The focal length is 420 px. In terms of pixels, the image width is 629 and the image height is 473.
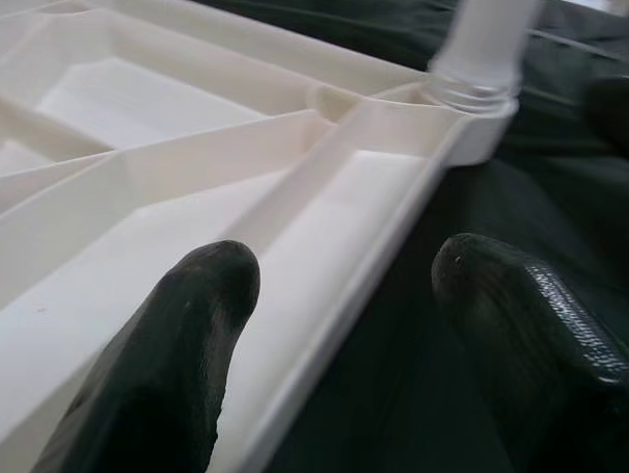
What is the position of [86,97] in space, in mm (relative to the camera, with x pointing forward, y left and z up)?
(236, 128, 78)

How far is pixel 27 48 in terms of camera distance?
0.766 ft

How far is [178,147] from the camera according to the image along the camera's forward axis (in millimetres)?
186

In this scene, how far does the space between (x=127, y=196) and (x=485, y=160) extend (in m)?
0.187

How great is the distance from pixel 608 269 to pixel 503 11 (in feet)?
0.422

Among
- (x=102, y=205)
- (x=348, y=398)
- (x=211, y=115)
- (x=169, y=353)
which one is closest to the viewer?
(x=169, y=353)

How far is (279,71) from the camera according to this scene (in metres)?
0.245

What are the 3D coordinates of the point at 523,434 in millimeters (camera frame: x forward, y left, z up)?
(65, -32, -30)

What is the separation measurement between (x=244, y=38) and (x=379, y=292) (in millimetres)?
185

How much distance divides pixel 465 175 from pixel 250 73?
137 mm

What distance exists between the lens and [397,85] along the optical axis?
0.235 m

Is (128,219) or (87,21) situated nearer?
(128,219)

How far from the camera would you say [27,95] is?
8.80 inches

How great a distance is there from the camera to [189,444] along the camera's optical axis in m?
0.061

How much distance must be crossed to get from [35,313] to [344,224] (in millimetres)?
119

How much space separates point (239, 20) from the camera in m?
0.258

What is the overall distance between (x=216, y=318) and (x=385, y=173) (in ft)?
0.514

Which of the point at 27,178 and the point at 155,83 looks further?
the point at 155,83

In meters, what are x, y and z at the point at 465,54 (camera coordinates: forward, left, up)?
(0.214, -0.077, 0.092)

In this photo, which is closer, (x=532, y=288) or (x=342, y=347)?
(x=532, y=288)

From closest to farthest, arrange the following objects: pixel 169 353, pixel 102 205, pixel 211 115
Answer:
pixel 169 353 < pixel 102 205 < pixel 211 115

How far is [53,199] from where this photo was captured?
156mm

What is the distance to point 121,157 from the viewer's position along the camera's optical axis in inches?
6.85
